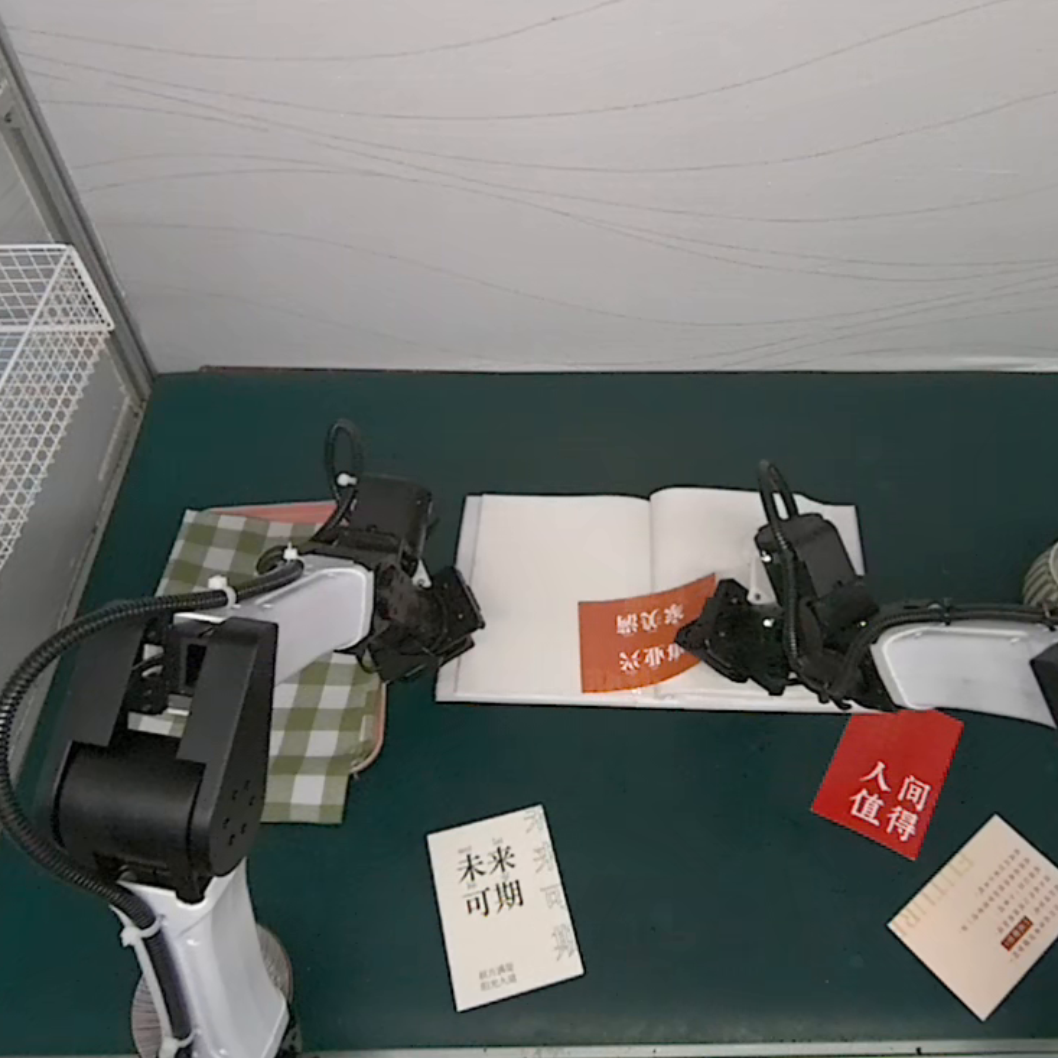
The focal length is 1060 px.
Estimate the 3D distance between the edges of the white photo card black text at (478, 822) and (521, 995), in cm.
13.9
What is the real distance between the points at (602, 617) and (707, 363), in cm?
37.7
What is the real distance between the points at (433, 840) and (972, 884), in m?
0.45
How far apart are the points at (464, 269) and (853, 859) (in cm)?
71.8
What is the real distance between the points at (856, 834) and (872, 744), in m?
0.09
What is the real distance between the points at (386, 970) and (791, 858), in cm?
34.0
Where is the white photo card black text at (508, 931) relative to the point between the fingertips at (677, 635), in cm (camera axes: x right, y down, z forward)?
-14.4, 21.6, -14.0
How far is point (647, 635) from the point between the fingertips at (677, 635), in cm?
3.6
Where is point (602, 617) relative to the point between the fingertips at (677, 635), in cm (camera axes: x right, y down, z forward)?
-7.0, -1.3, 3.3
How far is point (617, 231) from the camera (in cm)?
113.1
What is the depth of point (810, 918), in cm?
85.3
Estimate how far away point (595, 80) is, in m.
0.99
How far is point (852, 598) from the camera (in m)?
0.80
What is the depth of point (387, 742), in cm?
94.9
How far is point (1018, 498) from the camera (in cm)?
114.3
